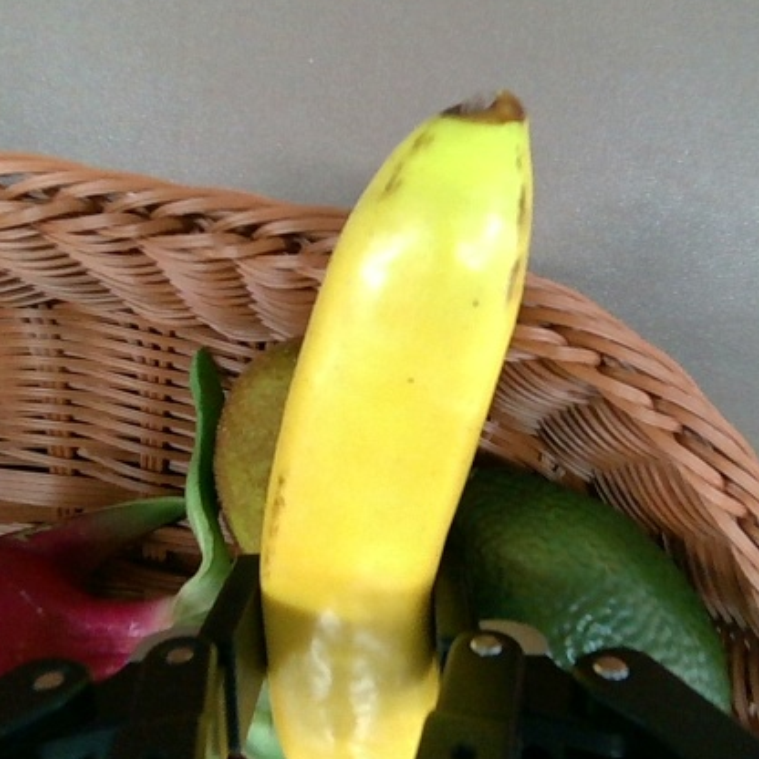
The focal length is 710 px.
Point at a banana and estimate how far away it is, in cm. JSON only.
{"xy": [415, 312], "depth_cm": 11.9}
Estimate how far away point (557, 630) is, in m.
0.150
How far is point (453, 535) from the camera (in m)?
0.166
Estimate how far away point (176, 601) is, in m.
0.192
